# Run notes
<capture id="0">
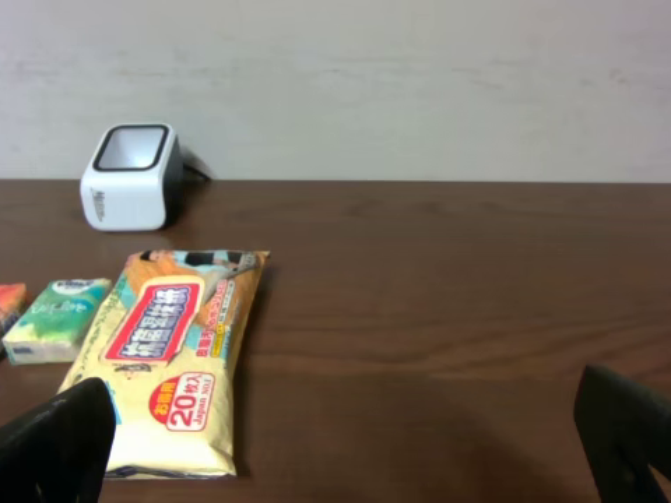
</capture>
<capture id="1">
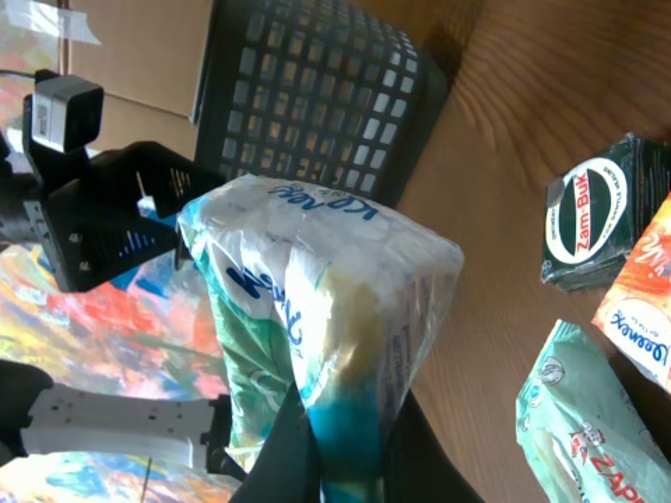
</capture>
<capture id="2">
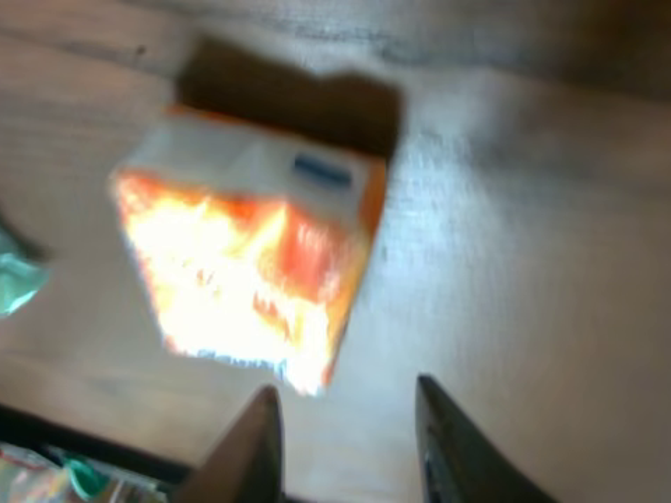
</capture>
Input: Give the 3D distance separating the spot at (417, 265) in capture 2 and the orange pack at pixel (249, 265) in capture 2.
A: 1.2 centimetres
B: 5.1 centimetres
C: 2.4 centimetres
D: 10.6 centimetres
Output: B
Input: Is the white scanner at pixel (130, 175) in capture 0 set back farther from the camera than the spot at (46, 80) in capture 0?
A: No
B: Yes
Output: A
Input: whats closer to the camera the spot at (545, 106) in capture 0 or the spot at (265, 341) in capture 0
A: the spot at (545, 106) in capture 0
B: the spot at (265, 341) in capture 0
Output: B
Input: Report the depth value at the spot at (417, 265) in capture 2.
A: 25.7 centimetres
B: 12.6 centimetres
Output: B
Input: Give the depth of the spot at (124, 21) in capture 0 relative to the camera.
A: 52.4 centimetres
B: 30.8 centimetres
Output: A
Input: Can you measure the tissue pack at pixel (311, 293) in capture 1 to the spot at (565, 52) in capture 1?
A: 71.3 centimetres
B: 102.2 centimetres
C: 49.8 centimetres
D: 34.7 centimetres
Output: D
